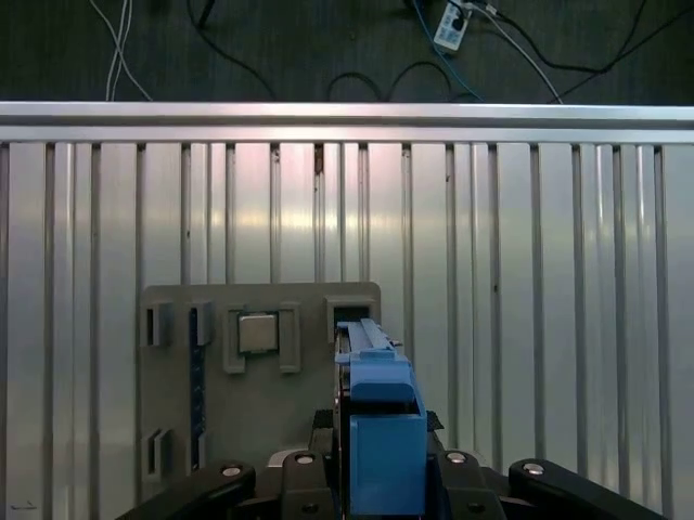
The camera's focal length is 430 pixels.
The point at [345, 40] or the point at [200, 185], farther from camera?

point at [345, 40]

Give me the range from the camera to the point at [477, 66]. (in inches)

49.5

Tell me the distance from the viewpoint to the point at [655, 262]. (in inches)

15.7

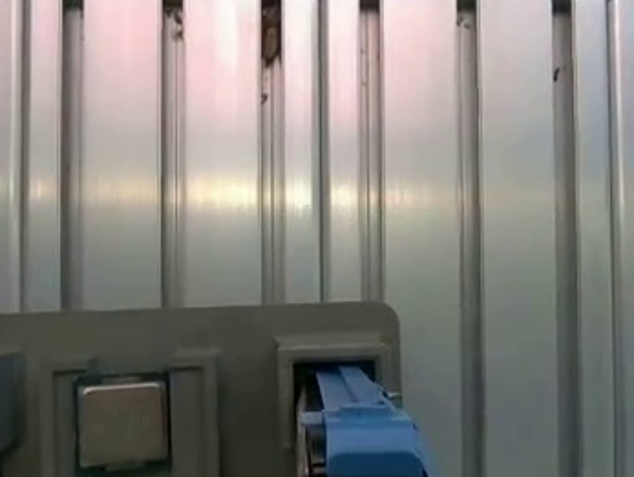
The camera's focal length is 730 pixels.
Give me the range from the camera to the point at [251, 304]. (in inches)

11.3

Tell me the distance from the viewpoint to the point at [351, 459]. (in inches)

5.0

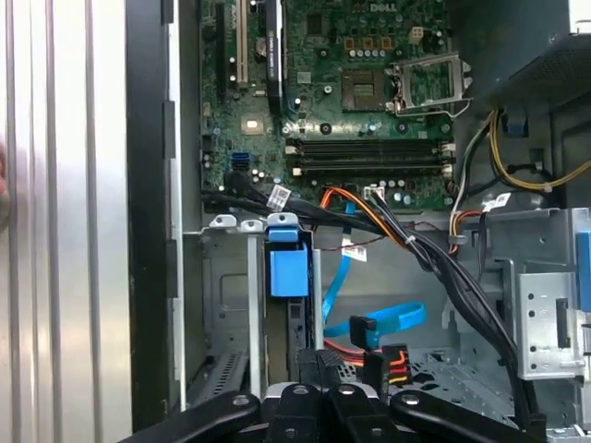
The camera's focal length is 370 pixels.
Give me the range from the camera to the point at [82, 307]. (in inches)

14.3

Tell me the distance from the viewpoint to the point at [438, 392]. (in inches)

11.4

